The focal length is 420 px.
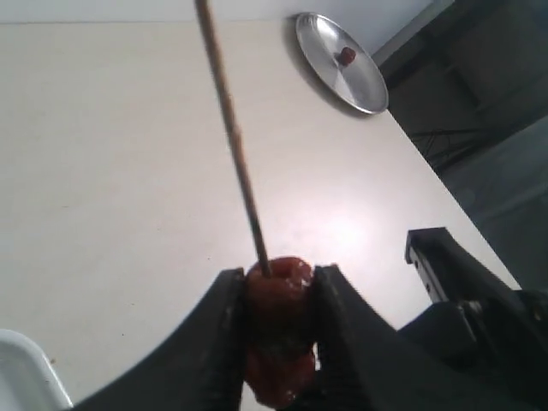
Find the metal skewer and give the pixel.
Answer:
(232, 138)

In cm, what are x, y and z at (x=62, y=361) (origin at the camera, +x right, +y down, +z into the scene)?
(-11.9, 9.9, 24.0)

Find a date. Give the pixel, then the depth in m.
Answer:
(278, 287), 0.105 m

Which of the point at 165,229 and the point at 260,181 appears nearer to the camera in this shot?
the point at 165,229

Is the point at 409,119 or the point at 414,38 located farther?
the point at 409,119

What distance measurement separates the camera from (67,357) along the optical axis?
0.797 ft

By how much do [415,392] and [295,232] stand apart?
35.7 cm

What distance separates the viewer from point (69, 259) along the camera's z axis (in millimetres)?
271

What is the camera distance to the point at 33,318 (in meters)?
0.24

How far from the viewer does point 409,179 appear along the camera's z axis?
63.8 cm

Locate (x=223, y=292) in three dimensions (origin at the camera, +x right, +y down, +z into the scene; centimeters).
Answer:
(-1.2, 2.5, 9.9)

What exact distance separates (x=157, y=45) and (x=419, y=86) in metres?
2.66

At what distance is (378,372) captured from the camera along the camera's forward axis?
67 mm

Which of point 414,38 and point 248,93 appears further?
point 414,38

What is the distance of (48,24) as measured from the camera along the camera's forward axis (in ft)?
1.16

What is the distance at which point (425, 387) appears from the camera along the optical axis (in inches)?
2.45

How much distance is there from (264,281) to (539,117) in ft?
6.51

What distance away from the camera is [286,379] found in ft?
0.35

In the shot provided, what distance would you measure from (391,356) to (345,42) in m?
0.71
